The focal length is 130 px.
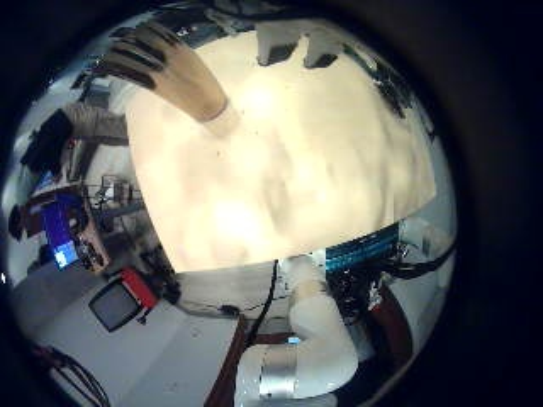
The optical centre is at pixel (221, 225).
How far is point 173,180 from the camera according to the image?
1.094ft

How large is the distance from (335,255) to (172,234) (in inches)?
20.10

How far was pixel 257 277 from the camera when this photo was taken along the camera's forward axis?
1.205m

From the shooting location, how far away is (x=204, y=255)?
1.237 ft

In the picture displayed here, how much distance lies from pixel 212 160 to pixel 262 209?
0.166 m

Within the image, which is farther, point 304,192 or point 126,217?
point 126,217

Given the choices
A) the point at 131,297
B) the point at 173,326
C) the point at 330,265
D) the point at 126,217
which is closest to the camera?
the point at 330,265

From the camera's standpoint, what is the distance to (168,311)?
64.63 inches

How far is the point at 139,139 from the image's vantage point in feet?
1.086

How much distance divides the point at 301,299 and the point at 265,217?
0.187 m

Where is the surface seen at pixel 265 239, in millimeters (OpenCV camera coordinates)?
(102, 35, 301)

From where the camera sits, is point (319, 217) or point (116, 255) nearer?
point (319, 217)

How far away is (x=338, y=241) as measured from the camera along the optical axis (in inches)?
9.43

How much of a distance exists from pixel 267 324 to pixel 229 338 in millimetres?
517

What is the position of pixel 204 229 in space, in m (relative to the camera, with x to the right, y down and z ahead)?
(-0.054, 0.012, 0.350)

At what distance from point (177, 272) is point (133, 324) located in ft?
5.747

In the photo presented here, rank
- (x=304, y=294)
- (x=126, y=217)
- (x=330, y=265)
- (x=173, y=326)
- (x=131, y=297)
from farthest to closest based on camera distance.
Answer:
(x=126, y=217) > (x=173, y=326) > (x=131, y=297) > (x=330, y=265) > (x=304, y=294)

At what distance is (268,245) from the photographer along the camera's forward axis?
0.992 feet

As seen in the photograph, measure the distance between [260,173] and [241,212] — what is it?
0.099 m

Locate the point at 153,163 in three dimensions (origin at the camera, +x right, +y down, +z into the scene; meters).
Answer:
(-0.219, -0.193, 0.338)

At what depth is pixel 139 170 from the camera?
0.363 metres

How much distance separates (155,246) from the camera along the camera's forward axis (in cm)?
153.9

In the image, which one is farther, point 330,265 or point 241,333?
point 241,333
